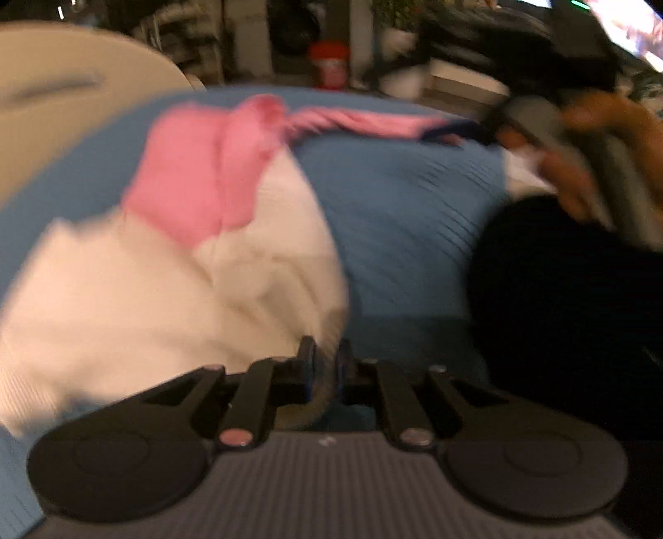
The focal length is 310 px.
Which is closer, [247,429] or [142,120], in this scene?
[247,429]

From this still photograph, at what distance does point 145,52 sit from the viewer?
720 millimetres

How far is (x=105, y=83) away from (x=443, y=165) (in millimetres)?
1072

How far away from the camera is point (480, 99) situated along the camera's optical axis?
1878 mm

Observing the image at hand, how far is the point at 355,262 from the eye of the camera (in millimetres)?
251

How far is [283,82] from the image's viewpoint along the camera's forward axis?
8.208 ft

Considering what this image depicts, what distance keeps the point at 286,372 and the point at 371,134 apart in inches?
16.11

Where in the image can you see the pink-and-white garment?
(174, 265)

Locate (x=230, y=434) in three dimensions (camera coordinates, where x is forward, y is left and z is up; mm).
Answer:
(61, 22, -35)

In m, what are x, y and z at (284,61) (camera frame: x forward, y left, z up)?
(2.404, 0.431, 2.064)

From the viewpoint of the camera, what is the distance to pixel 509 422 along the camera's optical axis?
0.06m

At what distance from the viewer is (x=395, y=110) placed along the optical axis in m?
0.53

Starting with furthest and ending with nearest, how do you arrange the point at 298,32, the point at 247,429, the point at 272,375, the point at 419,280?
the point at 298,32, the point at 419,280, the point at 272,375, the point at 247,429

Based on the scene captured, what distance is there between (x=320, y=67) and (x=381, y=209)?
2.38 m

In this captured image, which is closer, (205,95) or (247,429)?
(247,429)

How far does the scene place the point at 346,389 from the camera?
10.0 cm

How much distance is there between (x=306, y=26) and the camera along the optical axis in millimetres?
2056

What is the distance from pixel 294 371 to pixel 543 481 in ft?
0.28
